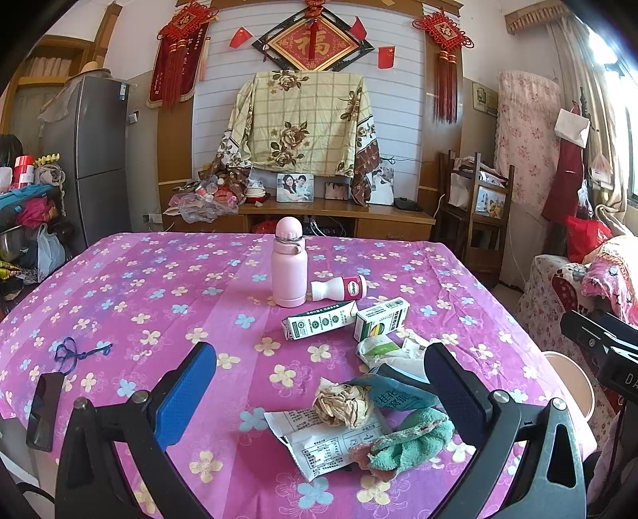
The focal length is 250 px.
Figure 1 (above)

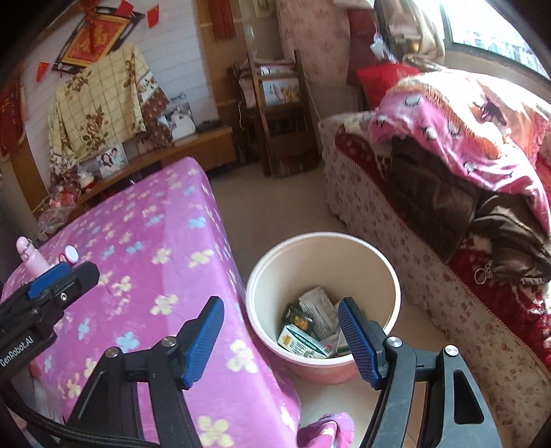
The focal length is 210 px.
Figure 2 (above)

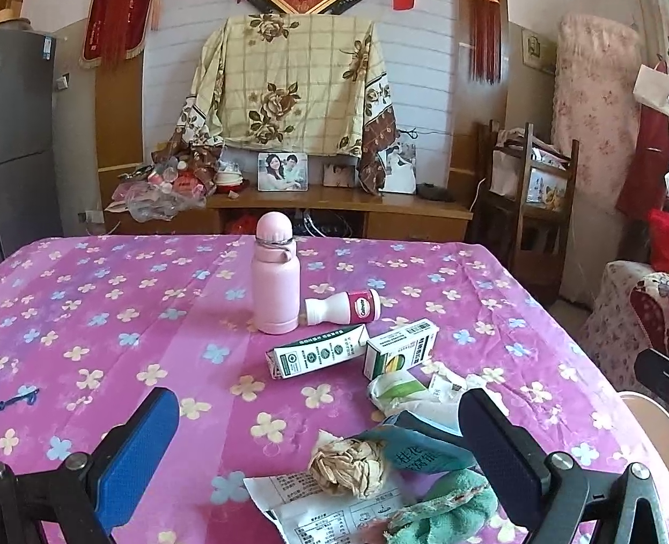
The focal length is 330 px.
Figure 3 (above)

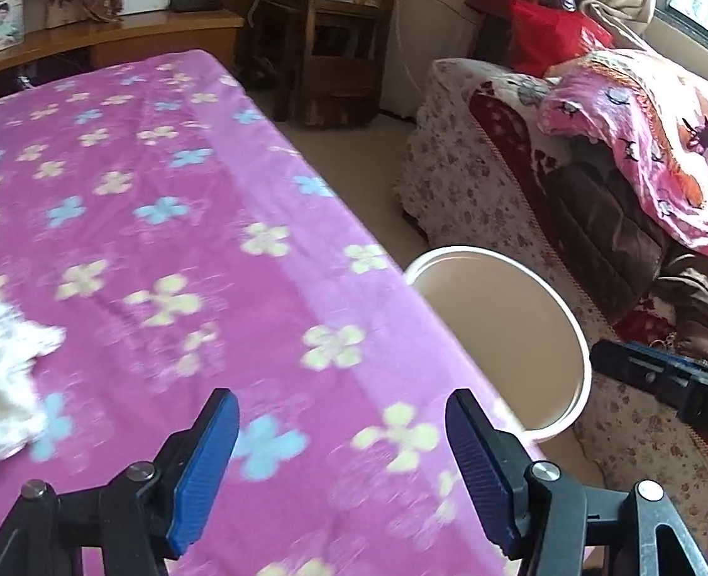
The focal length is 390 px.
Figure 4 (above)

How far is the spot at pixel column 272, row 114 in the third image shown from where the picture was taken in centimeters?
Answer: 148.6
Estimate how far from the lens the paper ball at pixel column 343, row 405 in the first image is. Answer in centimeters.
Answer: 19.8
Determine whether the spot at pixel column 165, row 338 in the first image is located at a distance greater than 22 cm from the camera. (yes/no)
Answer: yes
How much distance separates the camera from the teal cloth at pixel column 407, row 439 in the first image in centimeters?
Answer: 18.9
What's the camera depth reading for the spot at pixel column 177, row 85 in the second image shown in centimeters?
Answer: 114.6
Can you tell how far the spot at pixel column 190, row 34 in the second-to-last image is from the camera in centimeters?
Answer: 131.3
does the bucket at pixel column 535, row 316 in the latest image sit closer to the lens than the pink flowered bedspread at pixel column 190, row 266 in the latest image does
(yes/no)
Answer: no
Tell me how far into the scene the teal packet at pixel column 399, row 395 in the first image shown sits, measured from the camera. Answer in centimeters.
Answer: 22.9
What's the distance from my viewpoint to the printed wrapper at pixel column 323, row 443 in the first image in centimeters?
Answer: 20.0
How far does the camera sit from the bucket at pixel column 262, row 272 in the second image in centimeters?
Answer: 38.9
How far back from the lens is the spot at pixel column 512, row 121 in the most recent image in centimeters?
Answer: 66.3
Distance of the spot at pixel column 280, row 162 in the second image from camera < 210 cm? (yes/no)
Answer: yes
